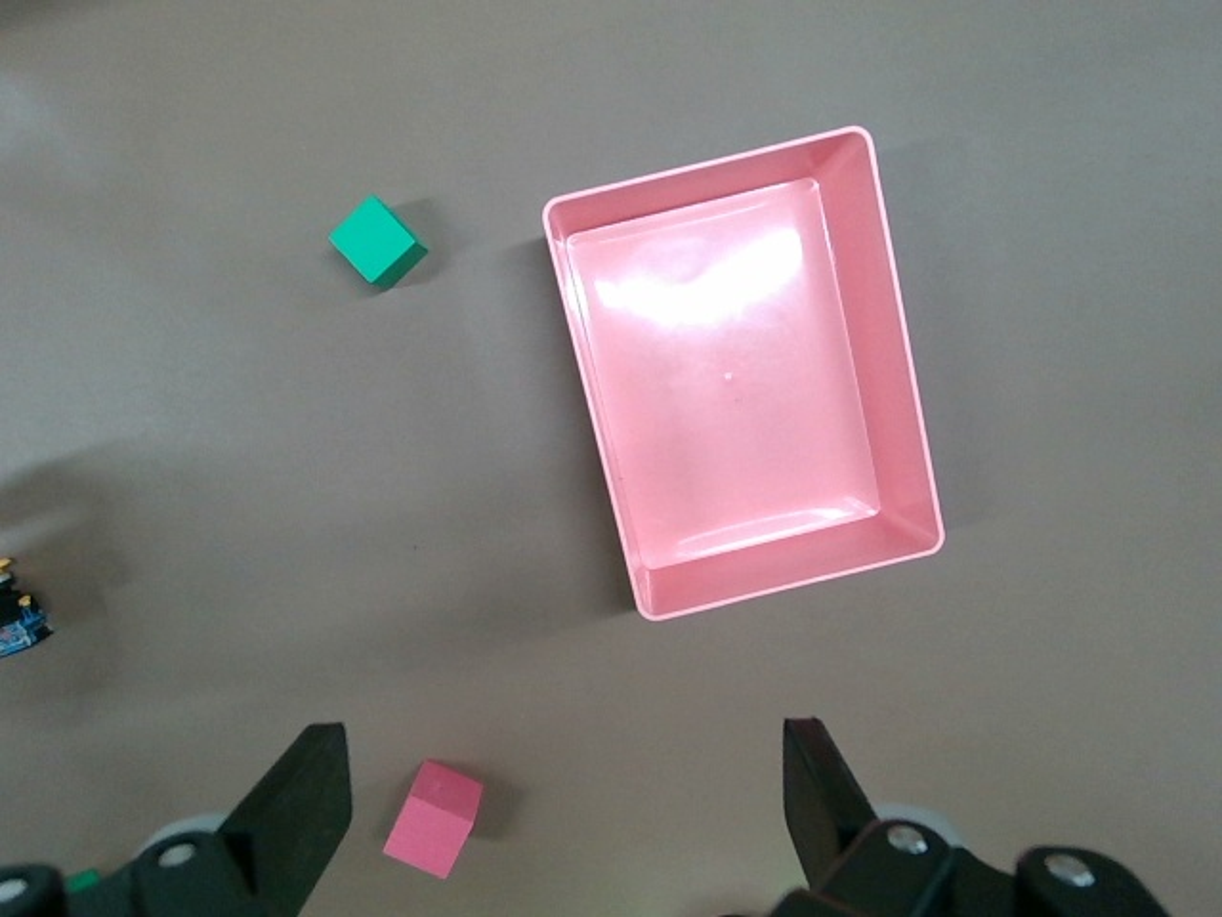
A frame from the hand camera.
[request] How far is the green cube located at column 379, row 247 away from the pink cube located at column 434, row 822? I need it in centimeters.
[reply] Estimated: 48.1 cm.
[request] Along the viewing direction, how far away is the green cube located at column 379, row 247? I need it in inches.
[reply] Approximately 22.6 in.
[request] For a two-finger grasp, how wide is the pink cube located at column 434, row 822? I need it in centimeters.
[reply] Just about 5.9 cm.
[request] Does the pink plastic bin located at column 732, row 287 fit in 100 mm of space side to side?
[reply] no
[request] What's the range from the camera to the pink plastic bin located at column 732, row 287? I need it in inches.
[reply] Around 24.6 in.
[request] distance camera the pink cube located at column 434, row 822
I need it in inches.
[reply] Roughly 24.8 in.
